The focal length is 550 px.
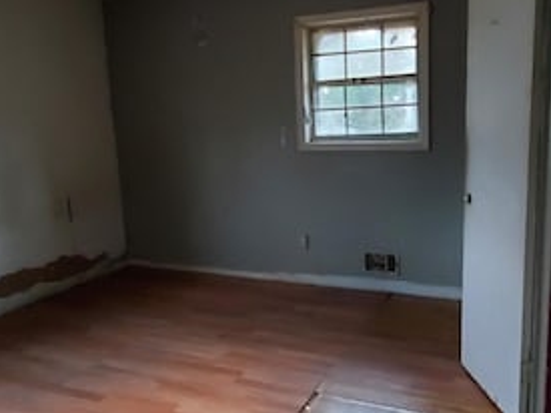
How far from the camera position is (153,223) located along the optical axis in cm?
460

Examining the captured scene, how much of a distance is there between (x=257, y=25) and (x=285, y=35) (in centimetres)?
23

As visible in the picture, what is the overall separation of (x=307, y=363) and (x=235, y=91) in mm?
2128

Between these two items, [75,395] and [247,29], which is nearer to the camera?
[75,395]

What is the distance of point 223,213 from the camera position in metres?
4.30

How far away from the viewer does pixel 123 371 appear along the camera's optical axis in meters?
2.78

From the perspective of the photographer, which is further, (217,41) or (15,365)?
(217,41)

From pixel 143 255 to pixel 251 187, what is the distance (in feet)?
4.05

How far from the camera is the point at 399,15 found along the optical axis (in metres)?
3.45

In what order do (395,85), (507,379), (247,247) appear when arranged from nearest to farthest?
1. (507,379)
2. (395,85)
3. (247,247)

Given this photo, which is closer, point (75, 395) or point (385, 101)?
point (75, 395)

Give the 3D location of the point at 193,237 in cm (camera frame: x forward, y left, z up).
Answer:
(446, 65, -25)

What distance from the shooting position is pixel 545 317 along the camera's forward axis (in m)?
0.99

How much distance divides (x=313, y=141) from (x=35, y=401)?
2.33m

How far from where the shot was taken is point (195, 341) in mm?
3102

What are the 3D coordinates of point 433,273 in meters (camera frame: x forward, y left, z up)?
(3.61, -1.07, -0.45)

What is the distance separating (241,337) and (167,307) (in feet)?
2.54

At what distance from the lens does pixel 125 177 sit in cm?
463

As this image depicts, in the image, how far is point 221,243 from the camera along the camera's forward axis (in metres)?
4.36

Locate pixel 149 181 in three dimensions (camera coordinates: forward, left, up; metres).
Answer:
(4.54, 1.02, 0.21)

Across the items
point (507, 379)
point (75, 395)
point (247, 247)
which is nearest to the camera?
point (507, 379)

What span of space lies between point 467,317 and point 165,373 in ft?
4.90

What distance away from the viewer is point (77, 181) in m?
4.25
